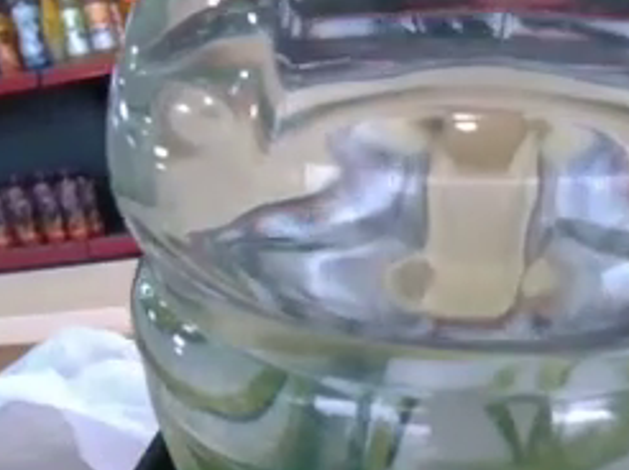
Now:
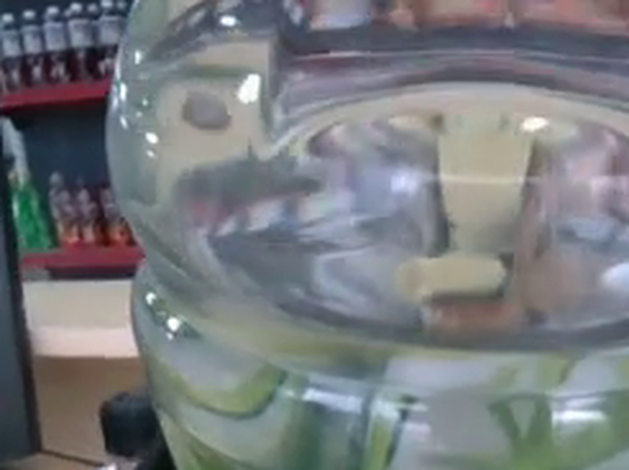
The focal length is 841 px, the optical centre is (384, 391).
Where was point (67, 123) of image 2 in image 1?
out of view
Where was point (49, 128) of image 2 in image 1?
out of view
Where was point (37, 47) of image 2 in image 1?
out of view
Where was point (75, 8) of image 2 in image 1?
out of view
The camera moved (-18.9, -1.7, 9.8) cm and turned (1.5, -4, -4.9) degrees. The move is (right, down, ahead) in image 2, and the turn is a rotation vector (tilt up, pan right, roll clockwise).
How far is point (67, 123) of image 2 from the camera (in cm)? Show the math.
In image 1: out of view, so can't triangulate
Depth by eye ≈ 208.9 cm
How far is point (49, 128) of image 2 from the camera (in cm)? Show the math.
In image 1: out of view, so can't triangulate
Depth by eye ≈ 210.5 cm
